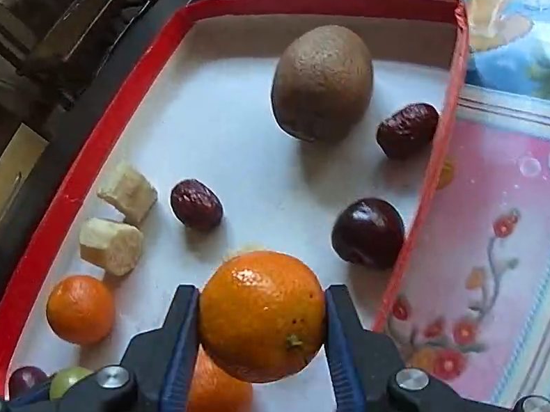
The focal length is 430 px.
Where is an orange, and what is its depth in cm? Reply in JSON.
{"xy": [262, 305], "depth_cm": 10.4}
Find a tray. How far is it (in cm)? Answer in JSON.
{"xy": [192, 111], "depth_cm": 26.5}
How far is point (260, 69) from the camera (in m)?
0.25
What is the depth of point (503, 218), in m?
0.15
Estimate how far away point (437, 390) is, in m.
0.07
